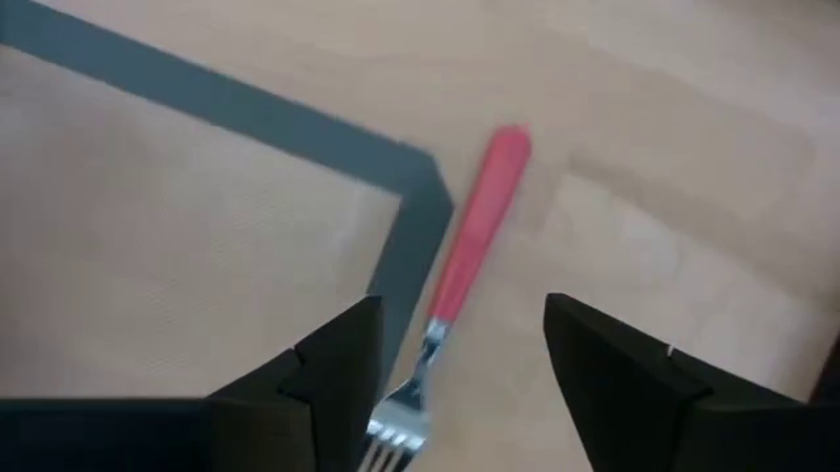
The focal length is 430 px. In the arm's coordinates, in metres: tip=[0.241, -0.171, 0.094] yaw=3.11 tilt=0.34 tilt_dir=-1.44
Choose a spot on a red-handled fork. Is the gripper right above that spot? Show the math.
Red-handled fork: at (460, 262)
Where the gripper would land: (456, 271)
Gap right in the image ≈ 0.002 m
Gap up in the image ≈ 0.004 m
Image right, in the arm's axes = (cos(yaw), sin(yaw)) = (cos(3.11), sin(3.11)) = (-1.000, 0.032)
Image up, in the arm's axes = (-sin(yaw), cos(yaw)) = (-0.032, -1.000)
Move = gap right × image right + gap up × image up = 0.002 × (-1.000, 0.032) + 0.004 × (-0.032, -1.000) = (-0.002, -0.004) m
Goal = tip + move = (0.241, -0.171) + (-0.002, -0.004) = (0.239, -0.175) m
Length of the move = √((-0.002)² + (-0.004)²) = 0.004 m
Lined up (within 0.02 m)? 0.004 < 0.02, so yes
